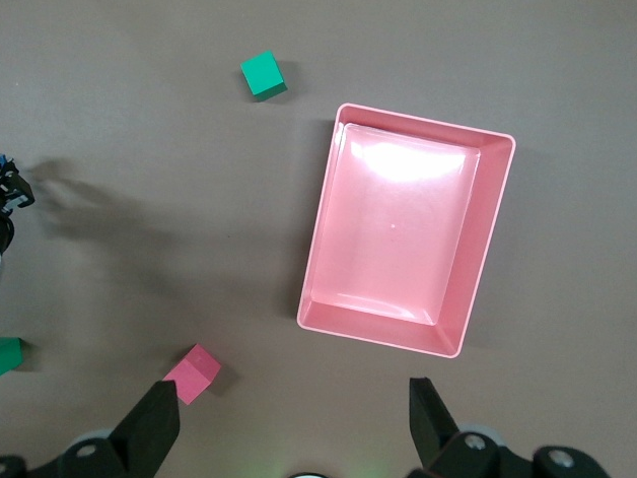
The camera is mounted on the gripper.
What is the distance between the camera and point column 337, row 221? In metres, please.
Approximately 0.644 m

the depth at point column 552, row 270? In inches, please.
Approximately 25.0 in

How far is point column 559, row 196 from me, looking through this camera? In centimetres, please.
Approximately 61.5 cm

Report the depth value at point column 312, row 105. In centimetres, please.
Approximately 61.7 cm

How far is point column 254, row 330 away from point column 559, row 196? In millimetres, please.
Approximately 547 mm

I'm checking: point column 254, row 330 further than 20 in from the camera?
Yes

